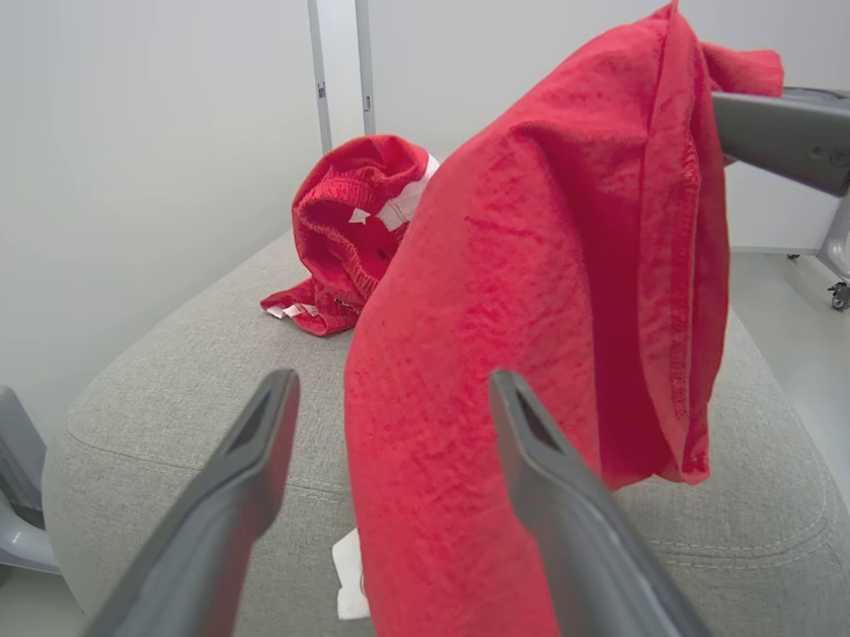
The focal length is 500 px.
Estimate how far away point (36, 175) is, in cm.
59.4
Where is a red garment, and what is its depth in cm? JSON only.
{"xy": [554, 282], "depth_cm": 16.6}
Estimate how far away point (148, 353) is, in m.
0.403
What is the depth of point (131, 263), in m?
0.756
